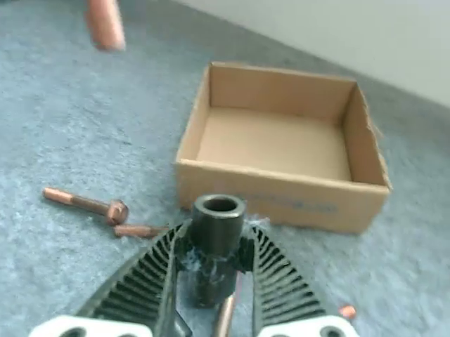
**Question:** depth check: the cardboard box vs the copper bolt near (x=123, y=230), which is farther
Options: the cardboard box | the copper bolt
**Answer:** the cardboard box

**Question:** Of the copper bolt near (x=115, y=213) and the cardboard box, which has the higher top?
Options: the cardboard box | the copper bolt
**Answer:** the cardboard box

